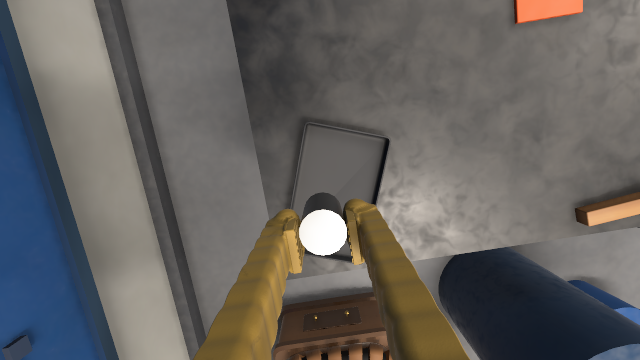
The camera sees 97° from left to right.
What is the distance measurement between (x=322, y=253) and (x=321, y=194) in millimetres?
62

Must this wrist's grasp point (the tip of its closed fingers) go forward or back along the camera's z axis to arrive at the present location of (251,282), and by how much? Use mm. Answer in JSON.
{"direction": "back", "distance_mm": 96}

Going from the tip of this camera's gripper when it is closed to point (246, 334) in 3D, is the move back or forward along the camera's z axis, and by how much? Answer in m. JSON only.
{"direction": "back", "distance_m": 0.130}

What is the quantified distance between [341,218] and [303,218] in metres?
0.029

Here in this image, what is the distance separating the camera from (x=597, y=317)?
859 mm

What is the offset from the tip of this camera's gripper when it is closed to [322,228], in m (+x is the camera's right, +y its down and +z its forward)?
(-0.001, -0.004, -0.018)

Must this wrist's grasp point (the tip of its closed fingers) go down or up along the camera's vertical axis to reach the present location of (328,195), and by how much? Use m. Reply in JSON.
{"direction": "up", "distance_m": 0.026}

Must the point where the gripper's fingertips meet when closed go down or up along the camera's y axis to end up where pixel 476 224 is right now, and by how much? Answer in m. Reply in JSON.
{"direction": "down", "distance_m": 0.037}

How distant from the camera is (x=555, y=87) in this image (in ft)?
1.507

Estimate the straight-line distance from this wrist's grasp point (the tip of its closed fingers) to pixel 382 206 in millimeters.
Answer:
281

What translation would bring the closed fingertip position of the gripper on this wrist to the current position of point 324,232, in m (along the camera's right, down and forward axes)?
(0.000, -0.001, -0.017)

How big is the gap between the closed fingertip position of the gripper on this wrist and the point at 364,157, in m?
0.265

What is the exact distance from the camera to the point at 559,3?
1.416ft

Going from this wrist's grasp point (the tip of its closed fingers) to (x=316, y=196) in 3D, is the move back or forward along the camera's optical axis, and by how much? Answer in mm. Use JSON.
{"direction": "forward", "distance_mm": 26}

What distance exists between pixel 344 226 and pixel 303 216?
0.033 meters

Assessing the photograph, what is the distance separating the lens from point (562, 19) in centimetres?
44.3

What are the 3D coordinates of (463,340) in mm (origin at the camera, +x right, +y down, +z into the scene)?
(772, 864, 1534)

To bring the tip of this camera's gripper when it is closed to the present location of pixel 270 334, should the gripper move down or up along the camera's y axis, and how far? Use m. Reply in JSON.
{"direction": "down", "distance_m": 0.027}

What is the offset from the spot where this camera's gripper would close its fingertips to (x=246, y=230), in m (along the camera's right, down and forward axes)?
(-0.371, 0.212, 1.195)

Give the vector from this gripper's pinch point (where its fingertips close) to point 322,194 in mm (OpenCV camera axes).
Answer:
(-1, -27, 30)
